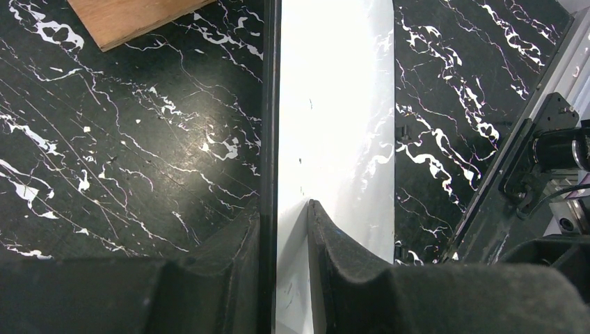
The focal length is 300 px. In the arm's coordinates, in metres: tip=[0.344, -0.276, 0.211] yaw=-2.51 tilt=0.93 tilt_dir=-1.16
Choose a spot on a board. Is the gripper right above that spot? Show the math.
Board: pixel (334, 104)
Spot straight below the gripper: (284, 205)
Gap right in the picture ≈ 0.033 m
Gap up in the picture ≈ 0.055 m
Picture right, in the arm's axes = (cos(yaw), sin(yaw)) = (cos(-2.51), sin(-2.51)) = (-0.807, -0.590)
Picture up, in the arm's axes = (-sin(yaw), cos(yaw)) = (0.590, -0.807)
Move = gap right × picture right + gap up × picture up = 0.033 × (-0.807, -0.590) + 0.055 × (0.590, -0.807) = (0.006, -0.064) m
Target = tip + move = (0.344, -0.276) + (0.006, -0.064) = (0.350, -0.340) m
Length of the move = √(0.006² + (-0.064)²) = 0.064 m
Lined up (within 0.02 m)? 0.064 ≥ 0.02, so no
